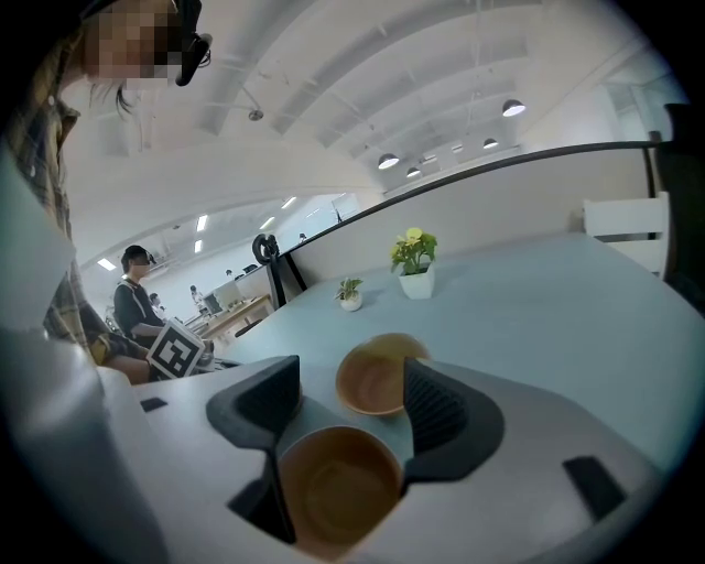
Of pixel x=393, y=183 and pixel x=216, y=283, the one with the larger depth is pixel x=393, y=183.
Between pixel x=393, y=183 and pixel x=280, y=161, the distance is 4.2 metres.
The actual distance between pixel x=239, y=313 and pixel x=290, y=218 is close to 5.2 metres.
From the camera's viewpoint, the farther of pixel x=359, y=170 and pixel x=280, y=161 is pixel x=359, y=170.
